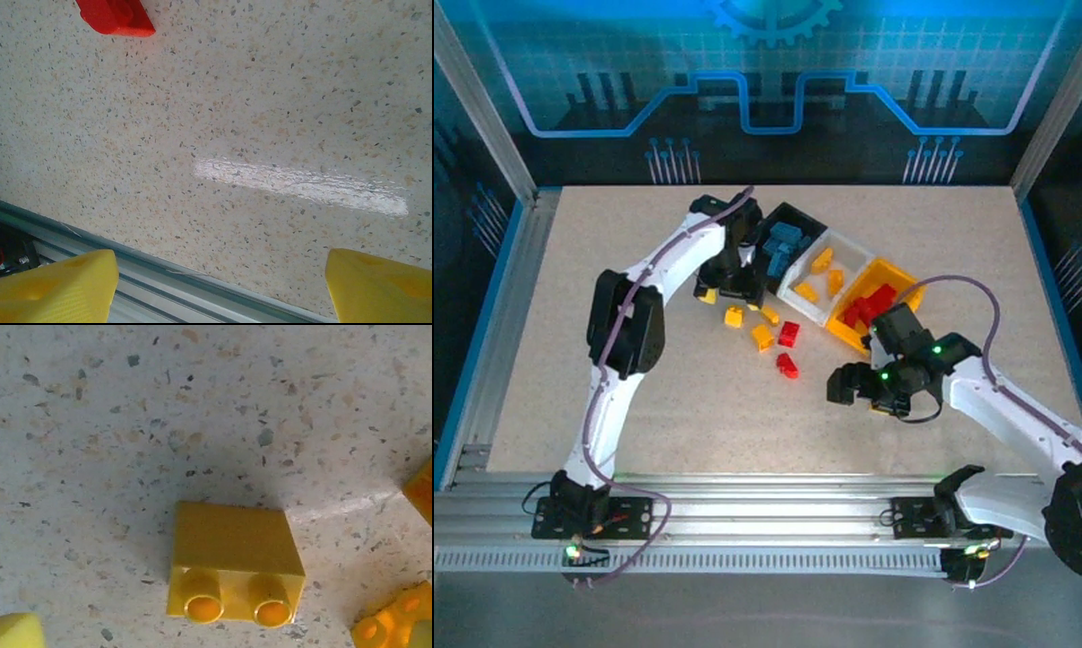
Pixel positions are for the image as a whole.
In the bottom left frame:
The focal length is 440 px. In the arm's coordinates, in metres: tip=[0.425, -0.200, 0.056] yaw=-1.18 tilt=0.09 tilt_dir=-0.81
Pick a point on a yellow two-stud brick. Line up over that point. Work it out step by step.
Yellow two-stud brick: at (236, 566)
Where the gripper would land: (220, 604)
Error right in the image ≈ 0.005 m
Error up in the image ≈ 0.007 m
Image right, in the arm's axes = (cos(yaw), sin(yaw)) = (cos(-1.18), sin(-1.18)) = (0.381, -0.925)
Image up, in the arm's axes = (-sin(yaw), cos(yaw)) = (0.925, 0.381)
Move = error right × image right + error up × image up = 0.005 × (0.381, -0.925) + 0.007 × (0.925, 0.381) = (0.008, -0.002) m
New position = tip + move = (0.425, -0.200) + (0.008, -0.002) = (0.433, -0.202) m
Length of the move = √(0.008² + (-0.002)²) = 0.008 m
Lined up already (within 0.02 m)? 0.008 < 0.02, so yes
